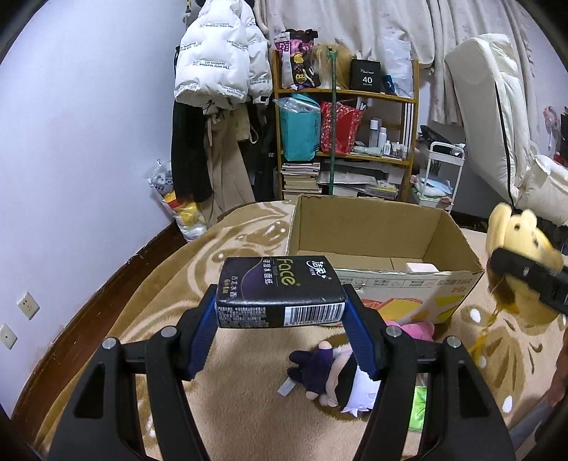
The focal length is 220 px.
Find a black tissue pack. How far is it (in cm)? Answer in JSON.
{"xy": [281, 291], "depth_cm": 10.3}
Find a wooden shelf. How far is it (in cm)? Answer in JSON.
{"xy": [372, 157], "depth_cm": 96.9}
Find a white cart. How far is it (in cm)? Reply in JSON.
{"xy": [439, 177], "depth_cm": 92.6}
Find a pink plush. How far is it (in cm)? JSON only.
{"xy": [415, 328], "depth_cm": 21.0}
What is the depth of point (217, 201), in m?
1.102
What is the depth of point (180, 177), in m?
0.920
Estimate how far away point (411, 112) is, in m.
0.846
